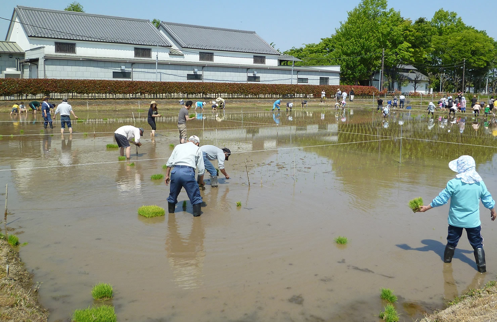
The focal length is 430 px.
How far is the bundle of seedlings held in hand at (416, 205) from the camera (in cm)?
654.3
